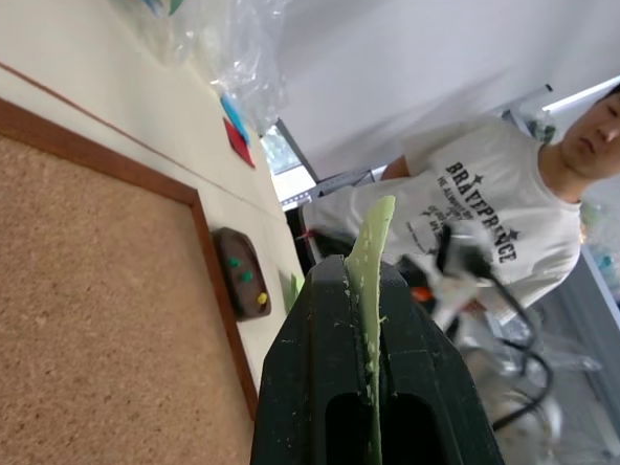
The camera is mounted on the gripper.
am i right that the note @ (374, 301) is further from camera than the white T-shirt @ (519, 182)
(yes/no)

no

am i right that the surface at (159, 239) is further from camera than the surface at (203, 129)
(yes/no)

no

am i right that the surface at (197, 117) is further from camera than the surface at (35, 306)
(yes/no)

yes

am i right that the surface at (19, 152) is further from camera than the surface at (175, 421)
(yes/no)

no

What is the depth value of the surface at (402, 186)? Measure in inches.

38.1 inches

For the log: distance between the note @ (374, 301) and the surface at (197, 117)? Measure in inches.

16.6 inches

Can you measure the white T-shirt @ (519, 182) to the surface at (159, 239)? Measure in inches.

33.6 inches

